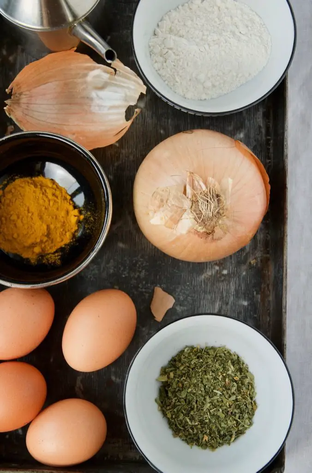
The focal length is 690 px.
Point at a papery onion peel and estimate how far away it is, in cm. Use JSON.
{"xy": [75, 98], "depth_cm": 46.4}
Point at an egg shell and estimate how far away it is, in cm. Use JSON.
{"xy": [99, 330], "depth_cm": 42.7}
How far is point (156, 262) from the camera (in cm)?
47.4
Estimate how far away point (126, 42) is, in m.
0.48
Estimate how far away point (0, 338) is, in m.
0.43
